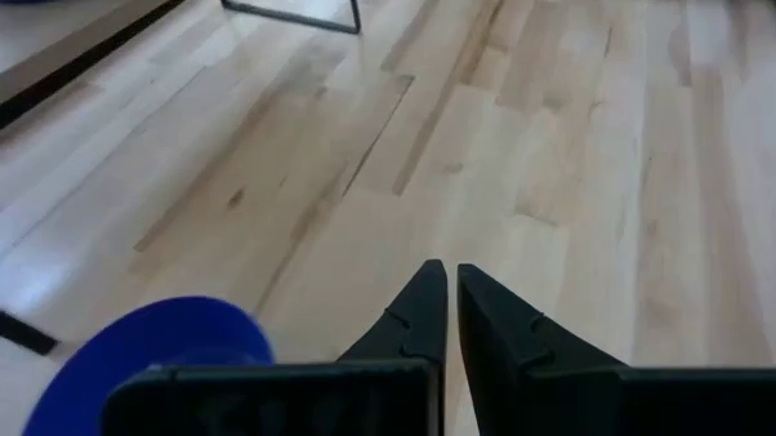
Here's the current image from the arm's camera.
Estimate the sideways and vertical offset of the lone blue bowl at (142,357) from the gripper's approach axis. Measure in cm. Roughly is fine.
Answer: 17 centimeters left / 11 centimeters down
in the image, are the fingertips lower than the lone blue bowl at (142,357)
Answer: no
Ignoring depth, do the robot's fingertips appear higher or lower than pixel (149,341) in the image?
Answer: higher
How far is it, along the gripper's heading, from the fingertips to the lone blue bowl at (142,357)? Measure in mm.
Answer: 99 millimeters
